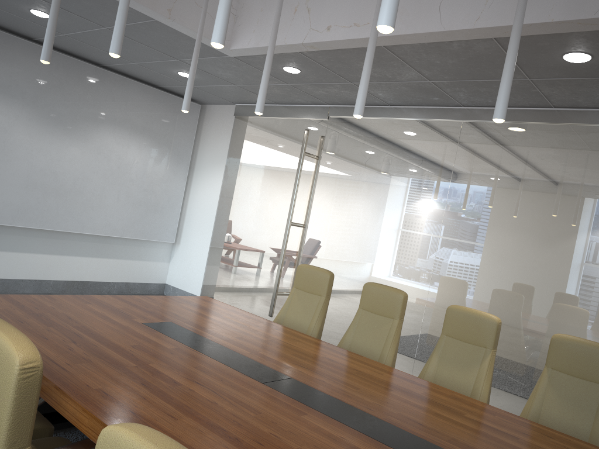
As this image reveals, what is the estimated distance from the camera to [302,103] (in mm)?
7626

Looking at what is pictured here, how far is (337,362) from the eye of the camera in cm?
366

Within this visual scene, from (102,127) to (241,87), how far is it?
2.24 m

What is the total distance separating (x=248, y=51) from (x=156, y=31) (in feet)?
3.31

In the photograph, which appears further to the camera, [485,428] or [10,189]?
[10,189]

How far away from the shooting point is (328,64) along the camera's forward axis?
549 centimetres

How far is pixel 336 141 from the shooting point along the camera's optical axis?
7291 mm

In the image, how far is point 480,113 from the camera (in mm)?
5993

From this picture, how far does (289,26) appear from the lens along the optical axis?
16.7ft

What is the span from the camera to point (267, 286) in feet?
25.6

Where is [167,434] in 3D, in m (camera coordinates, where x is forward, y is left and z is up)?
(2.08, 0.53, -0.84)

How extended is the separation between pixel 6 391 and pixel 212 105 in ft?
27.3

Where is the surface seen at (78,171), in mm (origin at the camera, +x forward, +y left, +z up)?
(7633, 3258, 779)

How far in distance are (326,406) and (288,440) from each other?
536mm

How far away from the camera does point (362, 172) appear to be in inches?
274

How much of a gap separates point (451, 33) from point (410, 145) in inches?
101

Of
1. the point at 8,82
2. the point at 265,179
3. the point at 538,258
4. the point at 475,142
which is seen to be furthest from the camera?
the point at 265,179

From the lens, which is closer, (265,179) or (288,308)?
(288,308)

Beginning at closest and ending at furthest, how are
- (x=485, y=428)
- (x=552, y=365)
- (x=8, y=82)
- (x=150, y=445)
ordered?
1. (x=150, y=445)
2. (x=485, y=428)
3. (x=552, y=365)
4. (x=8, y=82)

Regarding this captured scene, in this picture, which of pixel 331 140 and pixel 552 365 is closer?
pixel 552 365

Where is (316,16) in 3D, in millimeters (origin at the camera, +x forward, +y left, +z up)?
(4890, -157, 1966)

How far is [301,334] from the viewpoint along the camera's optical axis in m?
4.33

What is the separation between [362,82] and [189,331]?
7.07 ft
